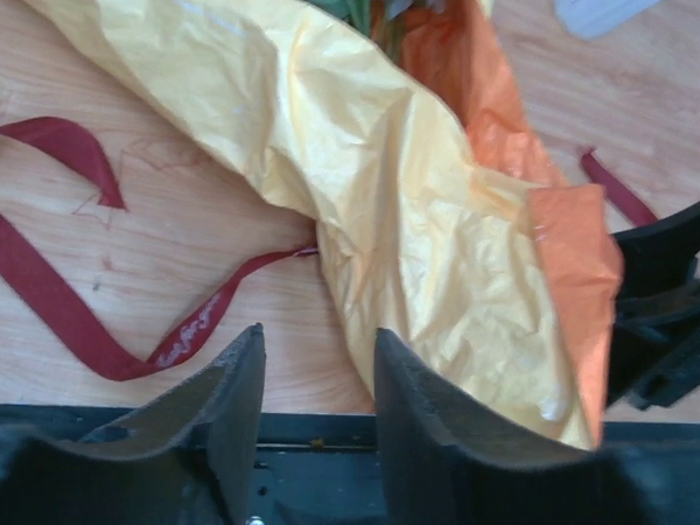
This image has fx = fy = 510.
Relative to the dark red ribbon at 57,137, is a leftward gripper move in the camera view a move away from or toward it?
Toward.
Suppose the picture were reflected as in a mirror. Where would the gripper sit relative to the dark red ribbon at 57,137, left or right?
Left.
